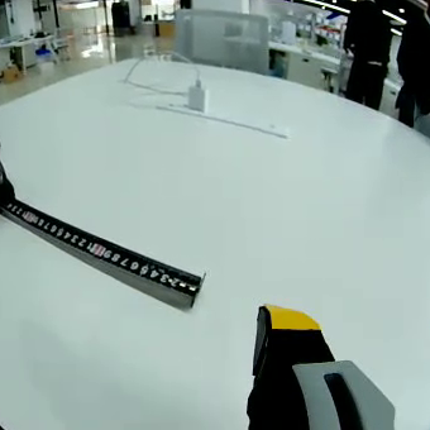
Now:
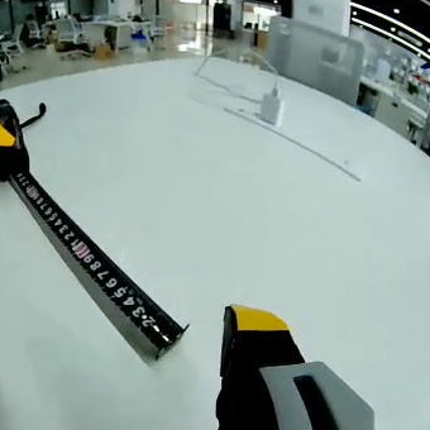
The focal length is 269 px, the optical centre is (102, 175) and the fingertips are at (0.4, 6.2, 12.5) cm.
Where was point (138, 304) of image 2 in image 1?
[162, 273]
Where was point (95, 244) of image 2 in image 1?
[108, 242]
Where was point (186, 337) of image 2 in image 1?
[205, 283]
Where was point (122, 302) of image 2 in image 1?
[149, 276]
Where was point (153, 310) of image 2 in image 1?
[175, 273]
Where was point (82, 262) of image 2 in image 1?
[104, 258]
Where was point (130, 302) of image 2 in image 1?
[155, 274]
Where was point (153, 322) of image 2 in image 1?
[178, 281]
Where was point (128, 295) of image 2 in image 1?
[151, 269]
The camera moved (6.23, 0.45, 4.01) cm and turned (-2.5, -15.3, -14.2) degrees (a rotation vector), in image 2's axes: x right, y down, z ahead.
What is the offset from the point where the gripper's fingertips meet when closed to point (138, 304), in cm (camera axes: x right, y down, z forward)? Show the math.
In image 1: (162, 273)
Lens distortion: large, but it has little effect on this depth
Without the rotation = (162, 273) rotated by (2.5, 15.3, 14.2) degrees = (214, 290)
Shift in x = 214 - 138 = 76 px
Pixels from centre = 214 - 102 = 112 px
Depth = (focal length · move right - pixels from centre · move ahead) / shift = (269 · 6.23 - 112 · 4.01) / 76 = (1675.87 - 449.12) / 76 = 1226.75 / 76 = 16.1 cm
Right of the camera ≈ 2.4 cm
Down from the camera ≈ 8.4 cm
From the fingertips = (right, down, depth) - fingertips = (2.4, 8.4, 16.1) - (0.4, 6.2, 12.5) = (2.0, 2.2, 3.6) cm
Between the fingers? no
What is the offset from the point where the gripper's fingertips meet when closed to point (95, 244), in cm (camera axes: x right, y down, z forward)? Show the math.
In image 1: (108, 242)
Lens distortion: small
Without the rotation = (108, 242) rotated by (2.5, 15.3, 14.2) degrees = (165, 240)
Shift in x = 165 - 95 = 70 px
Pixels from centre = 165 - 102 = 63 px
Depth = (focal length · move right - pixels from centre · move ahead) / shift = (269 · 6.23 - 63 · 4.01) / 70 = (1675.87 - 252.63) / 70 = 1423.24 / 70 = 20.3 cm
Right of the camera = (x - centre x) · depth / focal length = (95 - 102) · 20.3 / 269 = -0.5 cm
Down from the camera = (y - centre y) · depth / focal length = (244 - 175) · 20.3 / 269 = 5.2 cm
From the fingertips = (right, down, depth) - fingertips = (-0.5, 5.2, 20.3) - (0.4, 6.2, 12.5) = (-0.9, -1.0, 7.8) cm
Between the fingers? no
